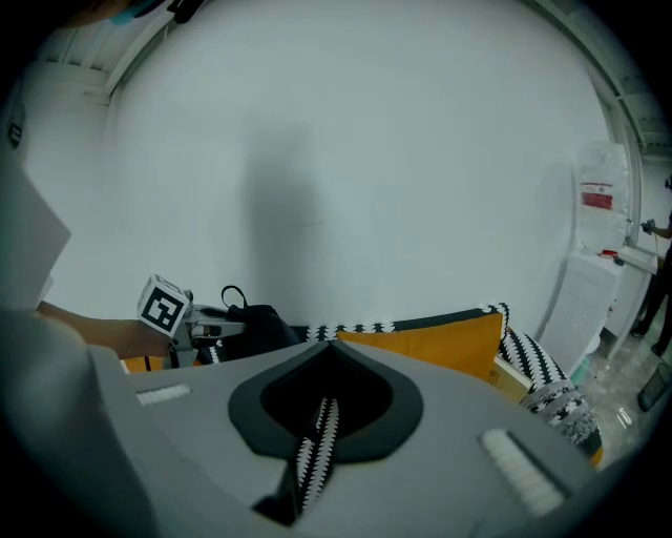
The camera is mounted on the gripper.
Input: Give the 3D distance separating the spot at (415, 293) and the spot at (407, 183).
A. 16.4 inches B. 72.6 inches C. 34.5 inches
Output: A.
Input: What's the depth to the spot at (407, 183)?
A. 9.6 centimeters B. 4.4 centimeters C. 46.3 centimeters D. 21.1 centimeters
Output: C.
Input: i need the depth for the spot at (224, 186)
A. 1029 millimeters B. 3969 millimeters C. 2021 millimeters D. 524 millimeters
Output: D.
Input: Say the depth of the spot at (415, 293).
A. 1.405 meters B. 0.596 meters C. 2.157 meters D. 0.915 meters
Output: B.
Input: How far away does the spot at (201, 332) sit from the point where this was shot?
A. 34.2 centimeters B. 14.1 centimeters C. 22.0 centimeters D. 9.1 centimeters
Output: C.
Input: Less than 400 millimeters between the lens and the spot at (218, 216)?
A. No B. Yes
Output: A.
